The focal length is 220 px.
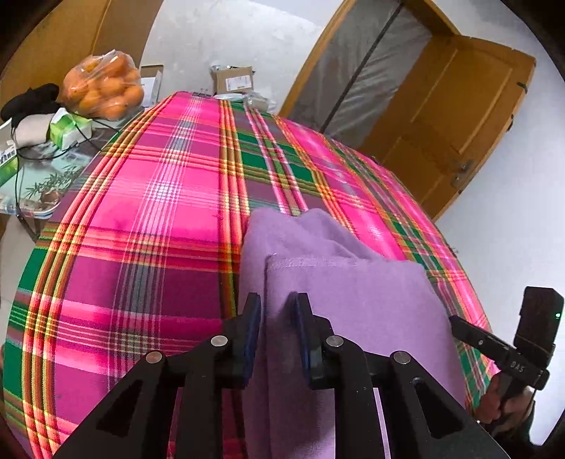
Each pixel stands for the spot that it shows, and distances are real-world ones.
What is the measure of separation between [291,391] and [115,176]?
232 millimetres

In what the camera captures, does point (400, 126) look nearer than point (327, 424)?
No

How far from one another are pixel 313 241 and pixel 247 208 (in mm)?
77

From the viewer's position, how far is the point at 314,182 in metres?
0.317

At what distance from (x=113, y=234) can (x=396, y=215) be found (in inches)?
17.85

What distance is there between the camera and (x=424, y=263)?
317 mm

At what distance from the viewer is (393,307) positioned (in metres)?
0.159

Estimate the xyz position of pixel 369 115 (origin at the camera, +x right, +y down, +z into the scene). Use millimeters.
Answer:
(738, -1070, 1495)

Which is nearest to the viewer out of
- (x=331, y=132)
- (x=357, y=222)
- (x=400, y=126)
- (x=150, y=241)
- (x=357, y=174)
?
(x=150, y=241)

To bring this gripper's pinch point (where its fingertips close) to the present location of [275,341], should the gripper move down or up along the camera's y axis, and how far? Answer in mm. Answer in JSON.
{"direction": "down", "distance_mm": 19}

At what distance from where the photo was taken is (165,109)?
304 millimetres

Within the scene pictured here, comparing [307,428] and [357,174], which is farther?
[357,174]

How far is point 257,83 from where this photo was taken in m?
1.020

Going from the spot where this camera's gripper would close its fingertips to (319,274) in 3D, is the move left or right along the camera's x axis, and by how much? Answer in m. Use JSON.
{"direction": "right", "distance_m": 0.026}

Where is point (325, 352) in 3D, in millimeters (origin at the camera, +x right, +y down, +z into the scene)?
(17, 43, 77)

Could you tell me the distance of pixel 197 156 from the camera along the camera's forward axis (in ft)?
0.779

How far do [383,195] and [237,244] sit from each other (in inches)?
15.32

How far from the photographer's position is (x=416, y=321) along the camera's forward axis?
0.162 meters

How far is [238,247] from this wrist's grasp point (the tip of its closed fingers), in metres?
0.065

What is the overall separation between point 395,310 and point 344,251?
68mm

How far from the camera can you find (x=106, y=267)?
113 millimetres

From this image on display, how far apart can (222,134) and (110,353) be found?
12.80 inches

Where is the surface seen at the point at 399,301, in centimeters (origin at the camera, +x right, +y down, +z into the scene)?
(10.3, 5.1, 16.6)

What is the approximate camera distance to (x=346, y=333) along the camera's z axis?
0.418 ft

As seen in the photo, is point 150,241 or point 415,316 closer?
point 150,241

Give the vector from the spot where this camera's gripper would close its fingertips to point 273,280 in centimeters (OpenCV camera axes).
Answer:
(-0.5, -1.1, 0.5)

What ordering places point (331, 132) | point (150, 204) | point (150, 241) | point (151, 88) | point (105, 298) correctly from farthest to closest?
point (331, 132) → point (151, 88) → point (150, 204) → point (150, 241) → point (105, 298)
